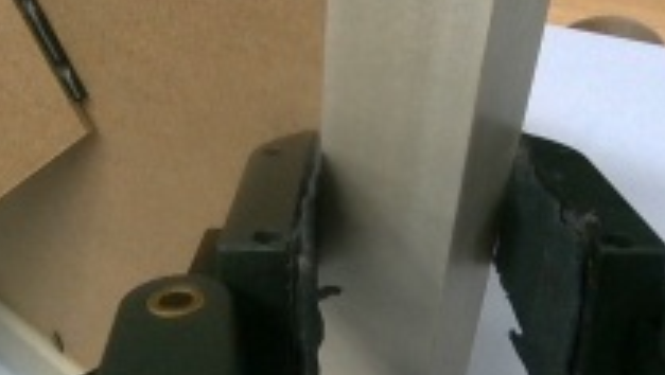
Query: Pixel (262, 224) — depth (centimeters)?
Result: It's roughly 7.8 centimeters from the lens.
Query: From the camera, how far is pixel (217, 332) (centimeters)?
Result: Close to 6.6 centimeters.
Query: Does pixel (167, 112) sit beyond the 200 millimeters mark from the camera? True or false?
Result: false
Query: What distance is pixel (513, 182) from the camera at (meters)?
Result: Close to 0.097 meters.
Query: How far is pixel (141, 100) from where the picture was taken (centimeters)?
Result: Estimated at 15.7 centimeters.
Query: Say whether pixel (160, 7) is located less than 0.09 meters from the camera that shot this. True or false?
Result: false
